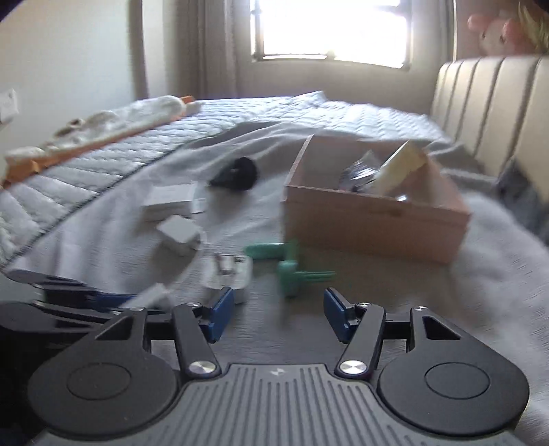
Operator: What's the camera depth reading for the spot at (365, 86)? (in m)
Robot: 1.85
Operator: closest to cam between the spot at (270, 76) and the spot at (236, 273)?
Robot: spot at (236, 273)
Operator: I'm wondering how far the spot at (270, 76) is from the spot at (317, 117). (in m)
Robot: 1.60
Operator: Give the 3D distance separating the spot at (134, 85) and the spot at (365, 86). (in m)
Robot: 1.92
